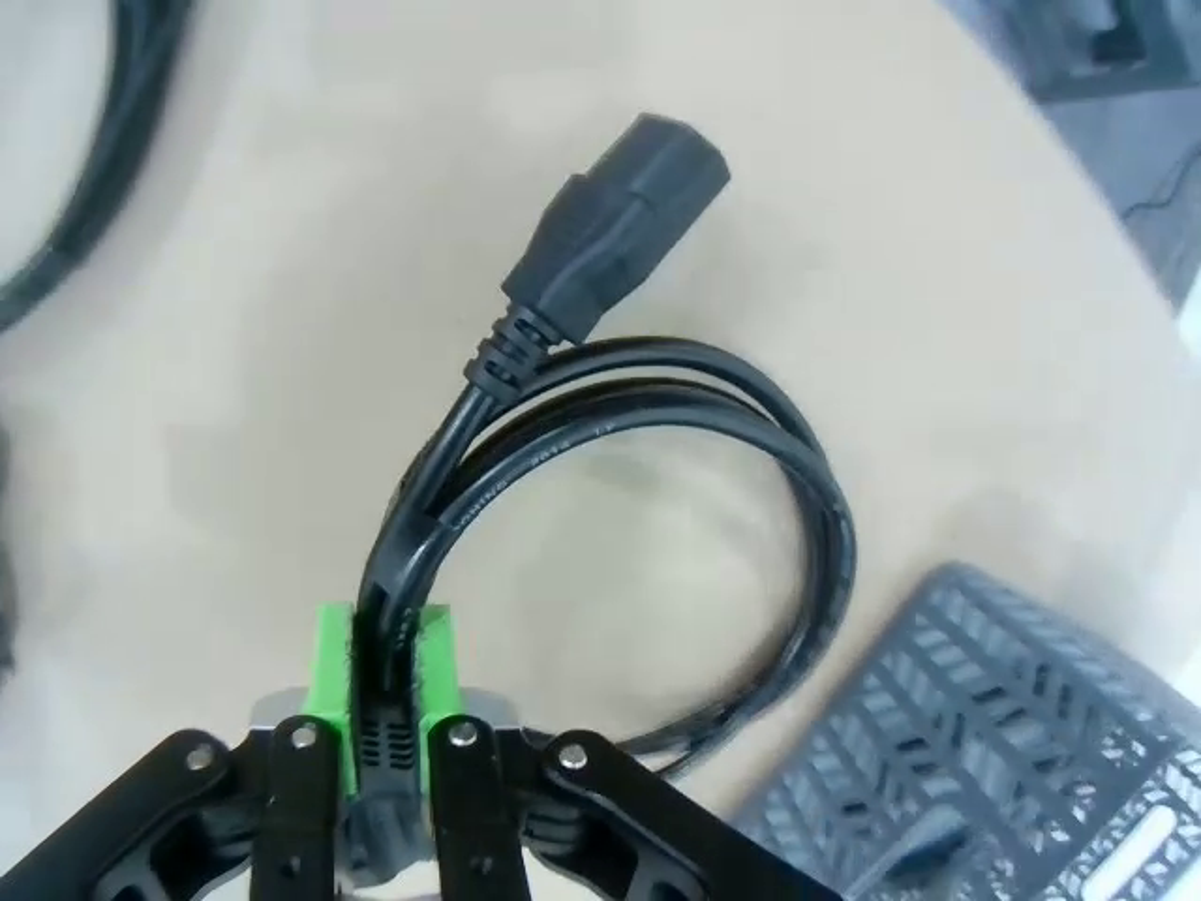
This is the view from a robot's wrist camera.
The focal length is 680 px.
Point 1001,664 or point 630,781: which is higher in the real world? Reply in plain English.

The one that's higher is point 630,781.

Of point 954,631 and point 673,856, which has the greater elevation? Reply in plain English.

The one that's higher is point 673,856.

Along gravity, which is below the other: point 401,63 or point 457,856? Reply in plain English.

The one that's lower is point 401,63.

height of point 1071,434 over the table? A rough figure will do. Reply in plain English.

Relative to the table, the height of point 1071,434 is 0 in.

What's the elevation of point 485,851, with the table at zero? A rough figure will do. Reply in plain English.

Point 485,851 is 5 in above the table.

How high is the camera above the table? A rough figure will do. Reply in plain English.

The lens's height over the table is 7 in.

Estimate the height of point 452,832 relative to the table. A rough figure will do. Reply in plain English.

Relative to the table, the height of point 452,832 is 5 in.

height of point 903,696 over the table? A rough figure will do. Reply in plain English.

Point 903,696 is 1 in above the table.

